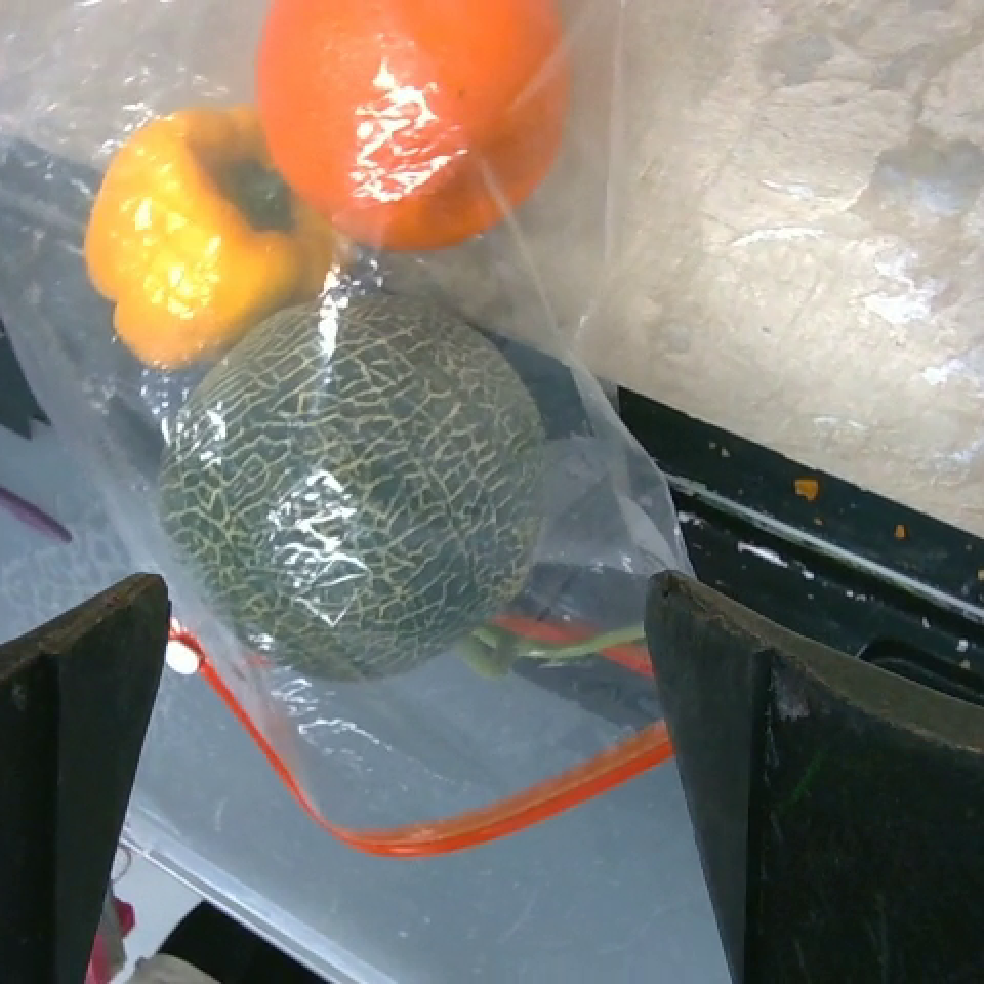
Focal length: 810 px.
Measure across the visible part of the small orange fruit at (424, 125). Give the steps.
True size ≈ 7.3 cm
Endpoints: (263, 125), (564, 125)
Size in pixels = 564 - 263 = 301 px
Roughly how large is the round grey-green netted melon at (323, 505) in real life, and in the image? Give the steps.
True size ≈ 11.0 cm
Endpoints: (203, 586), (517, 376)
Size in pixels = √((517 - 203)² + (586 - 376)²) = 378 px
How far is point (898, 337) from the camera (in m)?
0.221
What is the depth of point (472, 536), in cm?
22.0
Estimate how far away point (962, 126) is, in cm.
19.0
